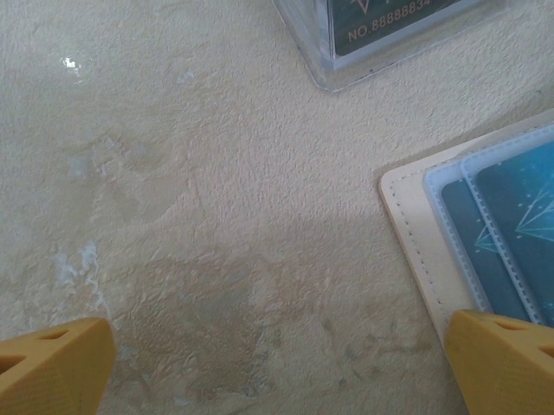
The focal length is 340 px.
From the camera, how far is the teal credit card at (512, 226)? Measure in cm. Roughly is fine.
Roughly 9 cm.
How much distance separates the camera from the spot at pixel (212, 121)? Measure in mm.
105 mm, roughly.
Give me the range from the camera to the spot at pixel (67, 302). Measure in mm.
Somewhere near 103 mm.
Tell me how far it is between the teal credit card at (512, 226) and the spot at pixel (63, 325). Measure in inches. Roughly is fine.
It's about 5 in.
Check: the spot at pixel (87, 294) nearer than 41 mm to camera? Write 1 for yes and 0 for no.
0
